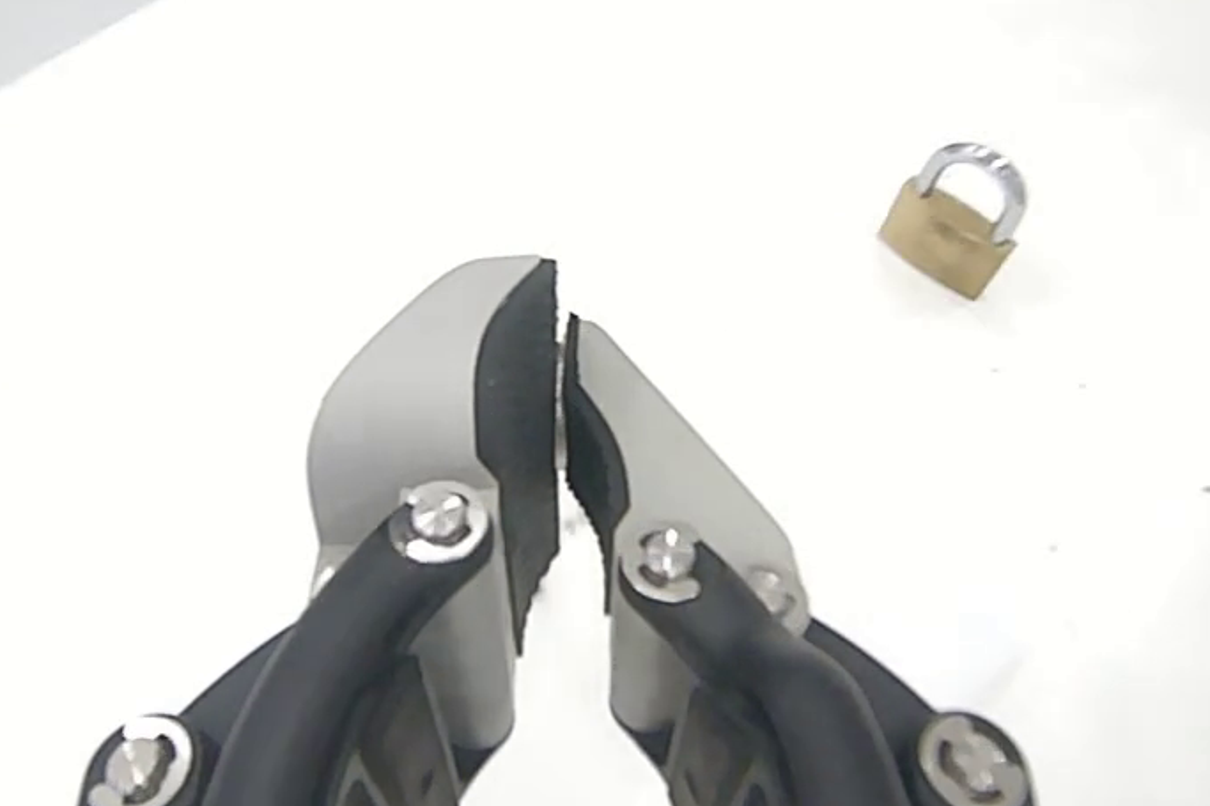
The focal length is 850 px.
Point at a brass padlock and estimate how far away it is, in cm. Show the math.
Location: (952, 220)
Opposite edges: (908, 178), (1015, 248)
Size in the image = √((1015 - 908)² + (248 - 178)²) = 128 px
True size ≈ 4.5 cm
Depth = focal length × true size / size in the image = 850 × 4.5 / 128 = 29.9 cm
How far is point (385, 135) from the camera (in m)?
0.367
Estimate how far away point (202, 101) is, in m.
0.379
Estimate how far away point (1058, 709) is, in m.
0.256
